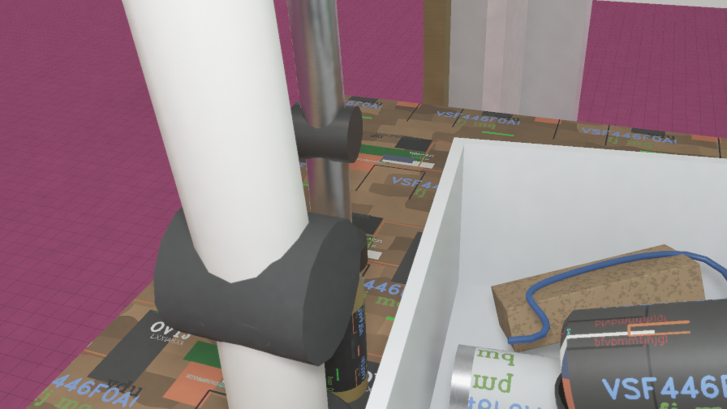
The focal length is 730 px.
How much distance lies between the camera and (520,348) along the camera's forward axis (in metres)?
0.614

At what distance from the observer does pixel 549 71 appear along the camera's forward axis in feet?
8.309

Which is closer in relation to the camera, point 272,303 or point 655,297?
point 272,303

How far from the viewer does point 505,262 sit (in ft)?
2.471

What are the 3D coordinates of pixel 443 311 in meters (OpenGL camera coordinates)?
(0.073, -0.097, -0.662)

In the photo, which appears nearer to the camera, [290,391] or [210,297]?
[210,297]

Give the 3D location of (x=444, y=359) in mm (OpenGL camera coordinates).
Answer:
(76, -145, -683)

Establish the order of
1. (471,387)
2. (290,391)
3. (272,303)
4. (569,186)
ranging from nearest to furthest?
(272,303) < (290,391) < (471,387) < (569,186)

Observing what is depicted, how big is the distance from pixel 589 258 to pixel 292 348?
1.291 ft

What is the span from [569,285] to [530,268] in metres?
0.125

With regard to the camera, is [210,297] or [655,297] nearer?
[210,297]

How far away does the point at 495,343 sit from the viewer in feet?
2.292

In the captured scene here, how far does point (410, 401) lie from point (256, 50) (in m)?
0.277

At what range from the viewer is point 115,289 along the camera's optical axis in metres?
2.177

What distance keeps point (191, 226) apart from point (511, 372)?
0.957ft

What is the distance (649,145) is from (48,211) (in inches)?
85.46

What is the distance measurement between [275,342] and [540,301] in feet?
0.853

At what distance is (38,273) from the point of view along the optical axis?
7.410ft

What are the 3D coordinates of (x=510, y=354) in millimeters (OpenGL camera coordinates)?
(121, -123, -599)

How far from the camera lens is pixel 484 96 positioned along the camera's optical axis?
2.214m

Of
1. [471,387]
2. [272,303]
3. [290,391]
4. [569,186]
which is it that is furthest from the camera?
[569,186]

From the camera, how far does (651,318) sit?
1.556 feet

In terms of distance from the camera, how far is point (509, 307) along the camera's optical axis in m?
0.610
